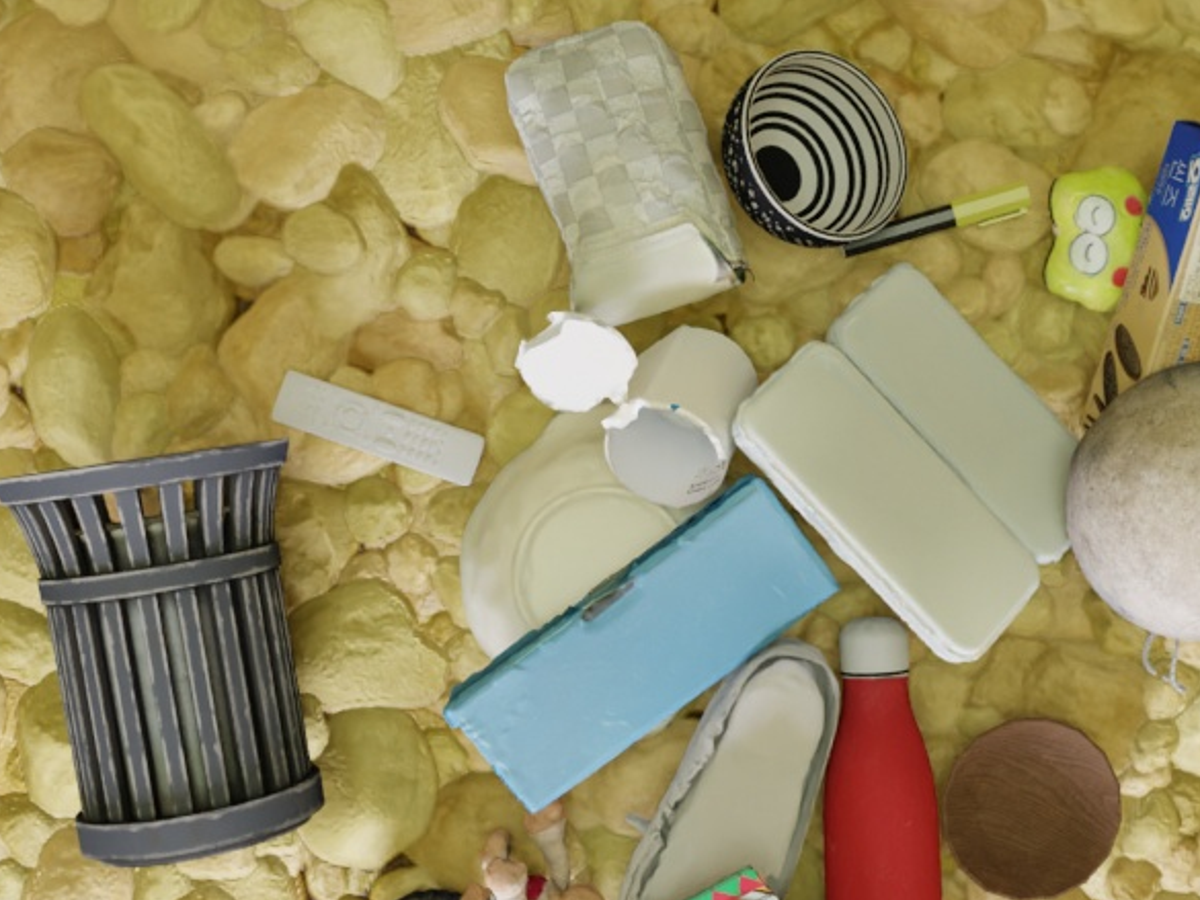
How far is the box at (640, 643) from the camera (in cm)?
112.5
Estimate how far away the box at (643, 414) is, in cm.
112.7
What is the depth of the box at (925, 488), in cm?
114.8
